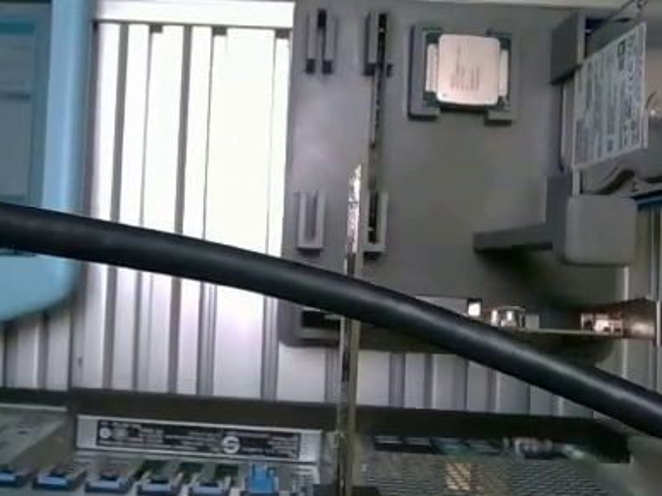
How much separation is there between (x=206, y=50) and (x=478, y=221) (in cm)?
20.0

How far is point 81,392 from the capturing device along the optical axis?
39.0 centimetres

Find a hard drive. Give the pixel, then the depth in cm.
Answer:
[650,82], 32.2 cm

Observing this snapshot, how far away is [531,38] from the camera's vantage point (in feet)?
1.40

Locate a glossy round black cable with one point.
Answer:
(88, 233)

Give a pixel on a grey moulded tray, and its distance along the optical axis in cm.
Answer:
(430,226), 41.8 cm

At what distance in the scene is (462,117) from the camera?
1.385 ft

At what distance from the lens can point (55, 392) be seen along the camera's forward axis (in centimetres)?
39.4

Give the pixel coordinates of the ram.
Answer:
(344, 416)

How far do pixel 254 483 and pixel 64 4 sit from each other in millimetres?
286

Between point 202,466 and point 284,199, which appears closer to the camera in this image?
point 202,466

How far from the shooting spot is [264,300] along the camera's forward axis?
41.5 cm

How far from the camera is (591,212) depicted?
0.28 m

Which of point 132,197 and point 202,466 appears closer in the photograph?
point 202,466

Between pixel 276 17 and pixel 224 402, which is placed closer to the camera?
pixel 224 402

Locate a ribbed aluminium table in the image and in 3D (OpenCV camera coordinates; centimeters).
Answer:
(190, 142), at (-8.8, -6.6, 41.8)

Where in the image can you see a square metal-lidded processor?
[464,67]

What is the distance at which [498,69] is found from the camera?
0.41m

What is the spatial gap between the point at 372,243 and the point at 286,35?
0.15 metres

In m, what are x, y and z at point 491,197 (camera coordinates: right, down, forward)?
(0.099, -0.031, 0.421)

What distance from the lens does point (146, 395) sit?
15.44 inches

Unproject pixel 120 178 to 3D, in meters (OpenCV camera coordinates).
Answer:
(-0.131, -0.043, 0.412)

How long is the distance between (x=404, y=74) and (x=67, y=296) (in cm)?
24.0
